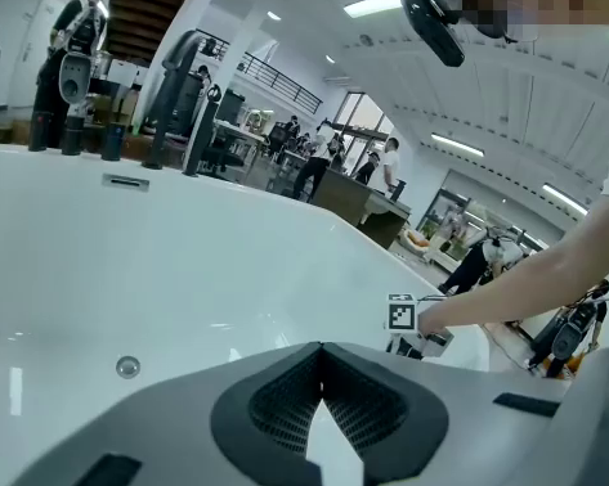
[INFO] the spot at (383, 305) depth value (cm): 58
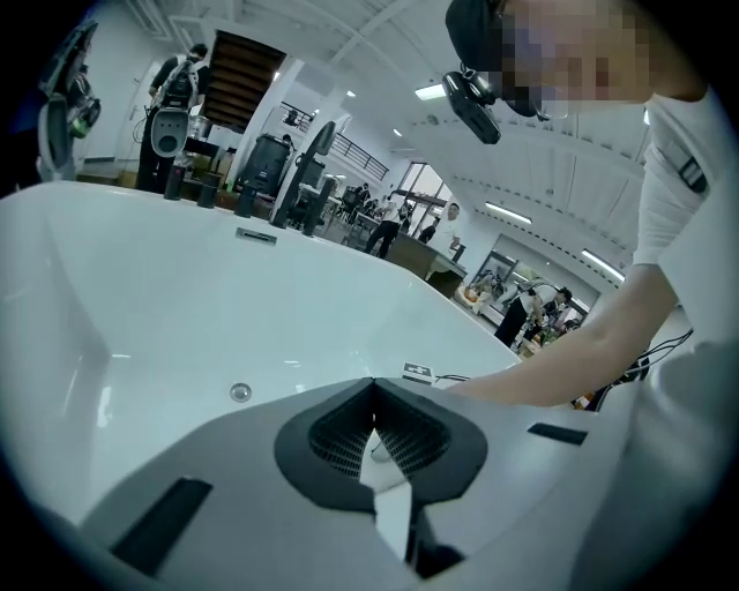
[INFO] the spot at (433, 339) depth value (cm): 71
